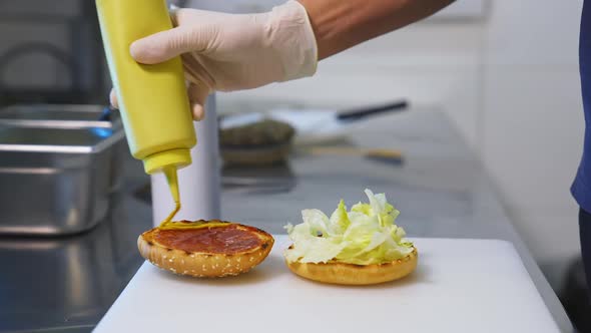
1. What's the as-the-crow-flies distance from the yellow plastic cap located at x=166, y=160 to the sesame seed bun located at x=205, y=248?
Approximately 0.084 m.
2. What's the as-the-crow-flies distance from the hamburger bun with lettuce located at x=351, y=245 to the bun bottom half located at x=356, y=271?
Approximately 0.025 m.
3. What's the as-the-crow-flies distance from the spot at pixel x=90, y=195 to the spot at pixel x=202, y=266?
Approximately 0.291 m.
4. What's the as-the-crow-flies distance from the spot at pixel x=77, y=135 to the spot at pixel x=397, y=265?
Approximately 0.545 m.
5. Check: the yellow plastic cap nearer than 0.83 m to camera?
No.
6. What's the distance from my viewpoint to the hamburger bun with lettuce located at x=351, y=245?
Roughly 1.068 m from the viewpoint.
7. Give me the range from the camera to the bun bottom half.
Somewhere near 1.055 m.
